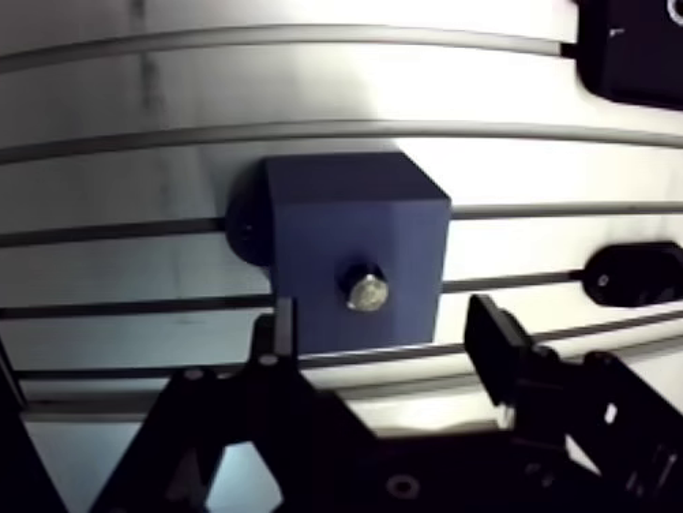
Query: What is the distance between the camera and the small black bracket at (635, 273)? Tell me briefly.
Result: Close to 32.1 centimetres.
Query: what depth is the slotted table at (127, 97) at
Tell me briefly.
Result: Looks like 23.5 centimetres.
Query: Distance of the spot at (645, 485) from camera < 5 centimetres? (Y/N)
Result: N.
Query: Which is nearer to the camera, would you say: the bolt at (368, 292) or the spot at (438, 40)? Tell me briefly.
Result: The bolt at (368, 292), by the look of it.
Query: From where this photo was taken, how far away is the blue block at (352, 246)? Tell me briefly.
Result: It's about 21.7 centimetres away.
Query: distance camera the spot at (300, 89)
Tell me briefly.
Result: Approximately 25.1 centimetres.
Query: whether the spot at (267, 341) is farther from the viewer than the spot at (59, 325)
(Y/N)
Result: N.
